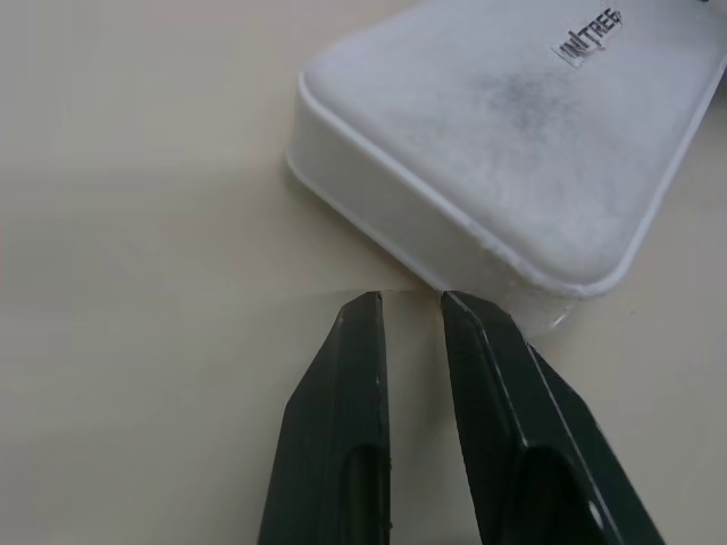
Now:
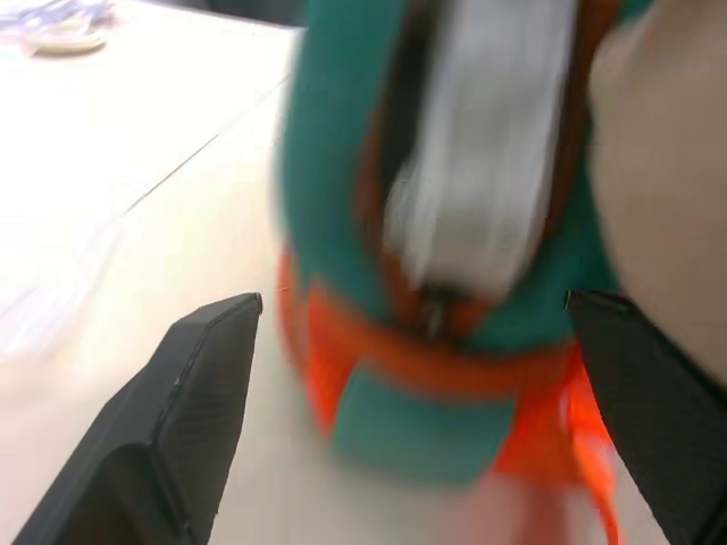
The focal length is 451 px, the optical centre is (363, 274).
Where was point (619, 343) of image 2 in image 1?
on the gripper
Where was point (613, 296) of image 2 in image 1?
on the gripper
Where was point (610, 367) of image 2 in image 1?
on the gripper
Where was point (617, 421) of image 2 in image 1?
on the gripper
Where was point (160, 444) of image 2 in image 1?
on the gripper
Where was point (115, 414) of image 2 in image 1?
on the gripper
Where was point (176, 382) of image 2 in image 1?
on the gripper
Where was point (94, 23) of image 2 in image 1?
out of view
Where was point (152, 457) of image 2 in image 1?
on the gripper
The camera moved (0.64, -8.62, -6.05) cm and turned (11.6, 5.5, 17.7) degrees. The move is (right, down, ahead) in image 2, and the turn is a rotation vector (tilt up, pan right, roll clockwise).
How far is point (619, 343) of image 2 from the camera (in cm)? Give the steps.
In image 1: it moves with the camera, so can't triangulate
Estimated depth ≈ 7.7 cm
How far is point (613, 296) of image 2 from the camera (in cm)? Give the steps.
In image 1: it moves with the camera, so can't triangulate
Estimated depth ≈ 8.2 cm
